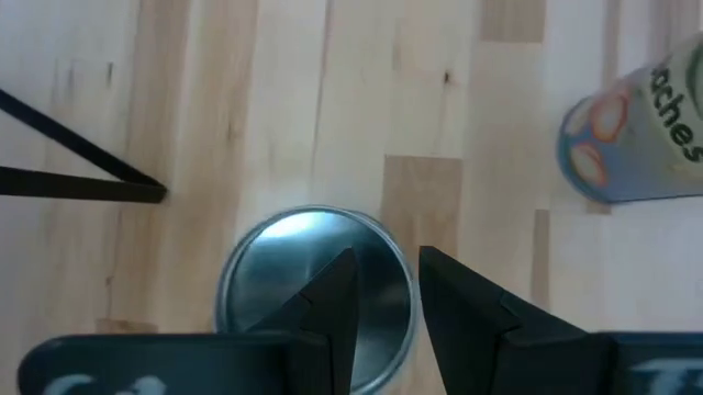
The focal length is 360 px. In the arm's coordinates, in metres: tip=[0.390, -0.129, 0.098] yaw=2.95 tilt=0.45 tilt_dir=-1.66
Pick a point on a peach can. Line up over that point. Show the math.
Peach can: pixel (639, 134)
Going straight down, the gripper lands at: (387, 261)
Offset right in the picture: about 0.106 m
Offset up in the picture: about 0.049 m
Picture right, in the arm's axes = (cos(yaw), sin(yaw)) = (cos(2.95), sin(2.95)) = (-0.982, 0.190)
Picture up, in the arm's axes = (-sin(yaw), cos(yaw)) = (-0.190, -0.982)
Move = offset right * picture right + offset up * picture up = 0.106 * (-0.982, 0.190) + 0.049 * (-0.190, -0.982) = (-0.113, -0.028) m
Goal = tip + move = (0.390, -0.129) + (-0.113, -0.028) = (0.277, -0.157) m
Length of the move = sqrt((-0.113)^2 + (-0.028)^2) = 0.116 m
Lined up before the move (within 0.02 m)? 0.116 >= 0.02, so no
